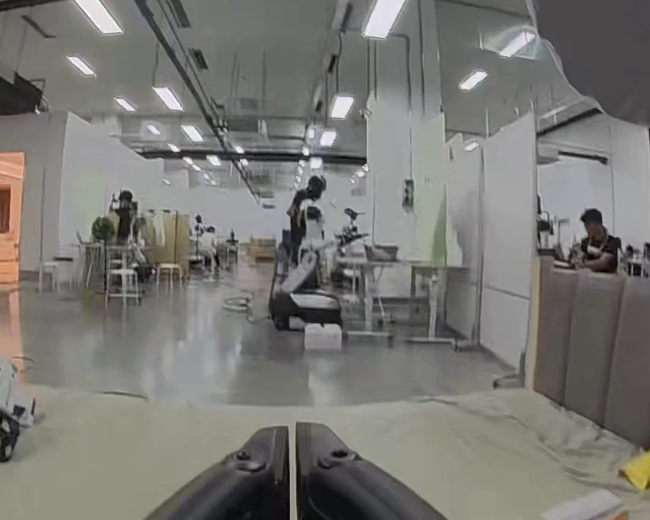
- i need the depth for the point at (24, 106)
In m, please. Tell me briefly.
- Somewhere near 5.81 m.
- Say the depth of the point at (345, 79). In m, please. Tell me briefly.
- Roughly 7.02 m from the viewpoint.
- How far does the point at (81, 42) lie from the point of view of this shot in m? Tell me briefly.
- Estimated at 6.06 m.
- Depth reading at the point at (467, 332) in m? Tell me briefly.
- That's 3.79 m.
- Is the point at (351, 336) less than 5.4 m away from where the picture was taken? Reply YES or NO.
- YES
